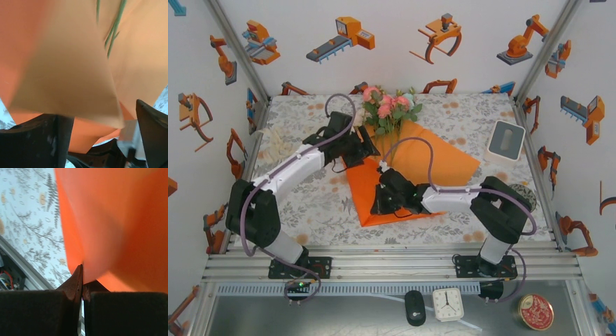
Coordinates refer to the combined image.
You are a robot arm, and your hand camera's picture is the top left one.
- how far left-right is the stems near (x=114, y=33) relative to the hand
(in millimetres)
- right: 17 mm
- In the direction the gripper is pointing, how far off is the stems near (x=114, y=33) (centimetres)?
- about 16.8 cm
